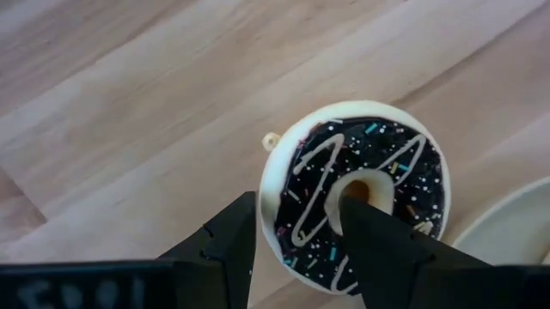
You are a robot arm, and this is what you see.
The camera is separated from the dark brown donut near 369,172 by 10cm.
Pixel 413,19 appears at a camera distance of 13cm.
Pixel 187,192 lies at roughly 12cm from the camera.
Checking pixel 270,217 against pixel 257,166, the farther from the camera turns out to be pixel 257,166.
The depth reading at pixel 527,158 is 15cm.
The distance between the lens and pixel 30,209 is 11cm.
